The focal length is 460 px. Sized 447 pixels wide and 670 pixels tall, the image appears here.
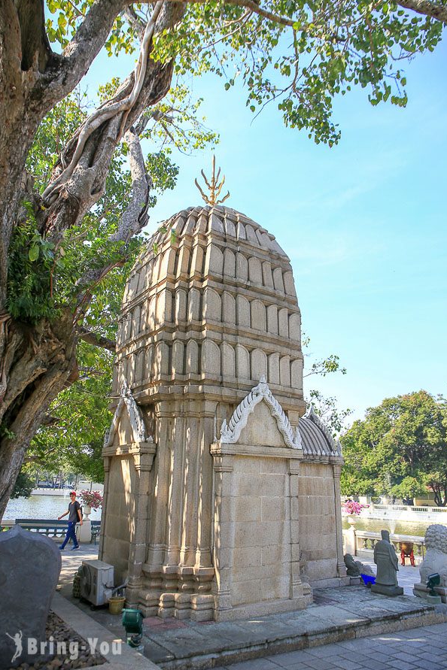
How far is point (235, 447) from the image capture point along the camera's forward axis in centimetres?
847

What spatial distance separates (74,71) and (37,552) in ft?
20.9

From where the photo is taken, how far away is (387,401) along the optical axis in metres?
56.6

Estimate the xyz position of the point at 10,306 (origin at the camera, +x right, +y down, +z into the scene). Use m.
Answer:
(-2.95, -0.40, 6.44)

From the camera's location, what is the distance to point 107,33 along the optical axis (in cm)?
682

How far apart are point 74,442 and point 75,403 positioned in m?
1.61

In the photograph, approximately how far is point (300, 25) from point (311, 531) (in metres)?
10.1

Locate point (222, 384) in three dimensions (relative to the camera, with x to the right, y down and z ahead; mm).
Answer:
(-22, 963, 9024)

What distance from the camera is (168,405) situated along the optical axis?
351 inches

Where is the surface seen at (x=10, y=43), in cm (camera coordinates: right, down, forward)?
(-249, -340, 541)

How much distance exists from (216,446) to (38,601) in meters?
3.64

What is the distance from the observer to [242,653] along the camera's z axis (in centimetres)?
641

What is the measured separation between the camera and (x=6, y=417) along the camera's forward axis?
729cm

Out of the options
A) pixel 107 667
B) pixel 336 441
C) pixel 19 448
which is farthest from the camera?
pixel 336 441

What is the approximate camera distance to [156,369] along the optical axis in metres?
9.18

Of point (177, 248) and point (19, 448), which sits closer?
point (19, 448)

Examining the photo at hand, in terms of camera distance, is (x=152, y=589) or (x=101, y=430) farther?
(x=101, y=430)

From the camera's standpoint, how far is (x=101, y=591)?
7922 mm

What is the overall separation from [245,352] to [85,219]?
5915 mm

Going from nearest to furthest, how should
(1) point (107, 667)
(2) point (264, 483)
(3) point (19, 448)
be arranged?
(1) point (107, 667), (3) point (19, 448), (2) point (264, 483)

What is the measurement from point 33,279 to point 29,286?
0.47ft

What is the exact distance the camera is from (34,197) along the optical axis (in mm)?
7869

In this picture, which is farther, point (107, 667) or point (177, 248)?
point (177, 248)
